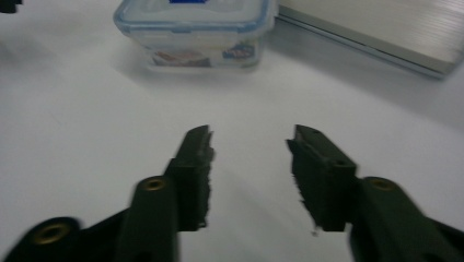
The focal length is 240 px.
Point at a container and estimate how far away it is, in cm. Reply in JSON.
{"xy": [195, 34], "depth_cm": 17.2}
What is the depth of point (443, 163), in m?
0.150
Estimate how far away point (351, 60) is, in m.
0.206
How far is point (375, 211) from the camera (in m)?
0.058
